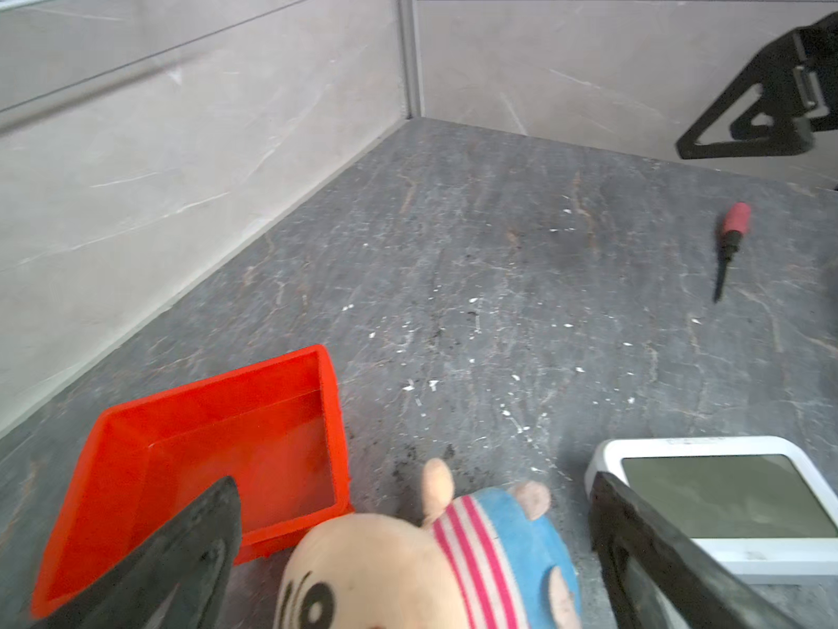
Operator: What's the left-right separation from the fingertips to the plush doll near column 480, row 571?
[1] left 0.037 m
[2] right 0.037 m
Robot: 2
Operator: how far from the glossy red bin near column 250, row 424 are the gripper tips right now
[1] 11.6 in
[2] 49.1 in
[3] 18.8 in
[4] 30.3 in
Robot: 1
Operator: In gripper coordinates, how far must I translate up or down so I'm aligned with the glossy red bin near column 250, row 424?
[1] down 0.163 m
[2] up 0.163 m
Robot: 1
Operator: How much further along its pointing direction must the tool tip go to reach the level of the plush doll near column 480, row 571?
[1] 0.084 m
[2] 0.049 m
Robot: 2
